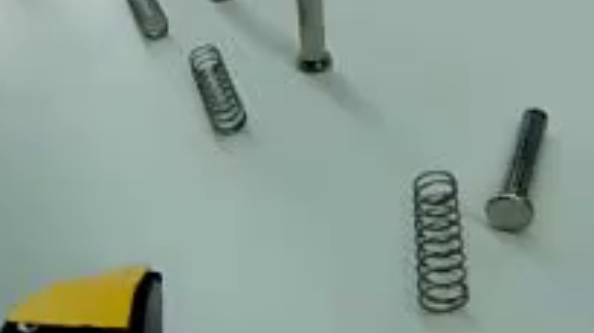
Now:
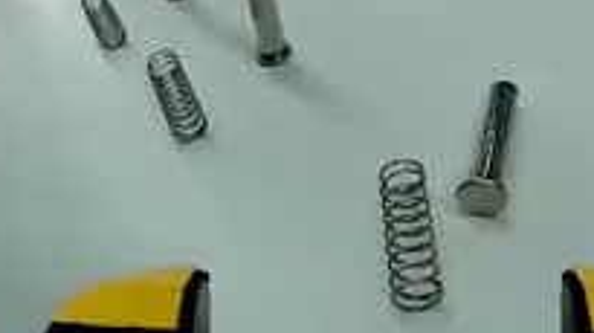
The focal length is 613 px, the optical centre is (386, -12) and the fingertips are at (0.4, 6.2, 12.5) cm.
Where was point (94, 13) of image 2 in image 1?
[136, 2]
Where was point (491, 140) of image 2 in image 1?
[521, 161]
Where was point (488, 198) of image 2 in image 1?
[516, 213]
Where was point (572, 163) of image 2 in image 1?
out of view
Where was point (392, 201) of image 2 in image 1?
[424, 209]
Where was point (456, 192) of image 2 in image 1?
[485, 206]
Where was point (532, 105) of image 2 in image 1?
[560, 132]
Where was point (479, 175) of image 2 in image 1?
[509, 191]
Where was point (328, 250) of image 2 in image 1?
[356, 252]
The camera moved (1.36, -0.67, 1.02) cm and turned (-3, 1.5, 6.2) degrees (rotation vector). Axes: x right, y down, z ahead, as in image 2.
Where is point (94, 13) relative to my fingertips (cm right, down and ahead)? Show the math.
In image 1: (136, 2)
Lens distortion: too large to triangulate
Depth ≈ 30.6 cm
Right of the camera ≈ -15.8 cm
Down from the camera ≈ 1.3 cm
From the fingertips = (right, down, depth) - fingertips = (-15.8, 1.3, 30.6) - (0.4, 6.2, 12.5) = (-16.2, -4.9, 18.1) cm
Between the fingers? no
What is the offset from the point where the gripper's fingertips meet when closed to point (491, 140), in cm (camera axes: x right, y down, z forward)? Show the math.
In image 1: (521, 161)
Lens distortion: too large to triangulate
Depth ≈ 20.8 cm
Right of the camera ≈ 3.7 cm
Down from the camera ≈ 5.3 cm
From the fingertips = (right, down, depth) - fingertips = (3.7, 5.3, 20.8) - (0.4, 6.2, 12.5) = (3.3, -0.9, 8.3) cm
Between the fingers? no
